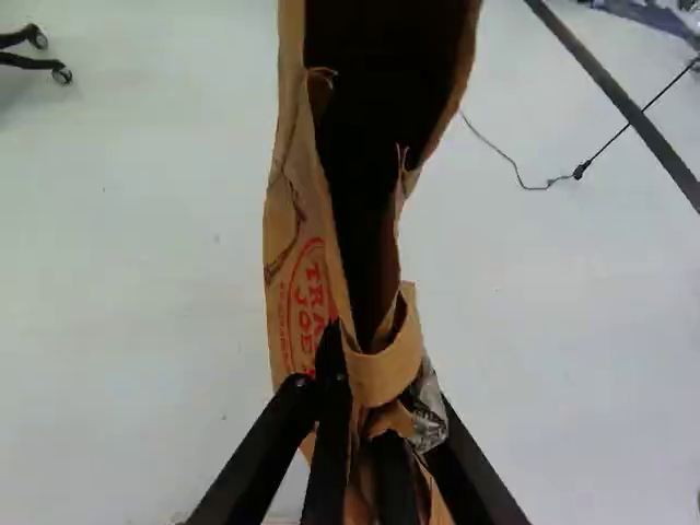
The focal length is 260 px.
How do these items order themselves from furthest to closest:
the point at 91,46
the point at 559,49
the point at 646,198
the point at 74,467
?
the point at 559,49 → the point at 646,198 → the point at 91,46 → the point at 74,467

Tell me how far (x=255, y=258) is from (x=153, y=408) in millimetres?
526

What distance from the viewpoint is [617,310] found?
3.710 ft

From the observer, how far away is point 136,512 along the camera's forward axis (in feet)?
2.075

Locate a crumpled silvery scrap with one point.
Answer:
[429,408]

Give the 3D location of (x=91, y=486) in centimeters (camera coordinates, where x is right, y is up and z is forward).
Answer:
(-68.6, -54.5, 63.5)

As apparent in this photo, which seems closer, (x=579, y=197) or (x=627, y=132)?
(x=579, y=197)

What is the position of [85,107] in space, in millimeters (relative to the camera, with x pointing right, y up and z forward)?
(-1155, 700, 1063)

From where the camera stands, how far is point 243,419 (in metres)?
0.754

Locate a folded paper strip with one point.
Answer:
(385,371)

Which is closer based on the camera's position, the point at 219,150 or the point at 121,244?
the point at 121,244

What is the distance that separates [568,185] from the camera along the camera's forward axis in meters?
1.403

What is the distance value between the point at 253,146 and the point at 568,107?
2040 millimetres

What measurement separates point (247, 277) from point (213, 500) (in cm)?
90.6

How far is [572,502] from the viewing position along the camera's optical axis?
80.1 centimetres

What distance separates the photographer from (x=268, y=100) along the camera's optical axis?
1266 millimetres

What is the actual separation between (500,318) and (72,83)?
6.860ft

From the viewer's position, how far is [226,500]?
7.9 cm

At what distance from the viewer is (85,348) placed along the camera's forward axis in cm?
74.5
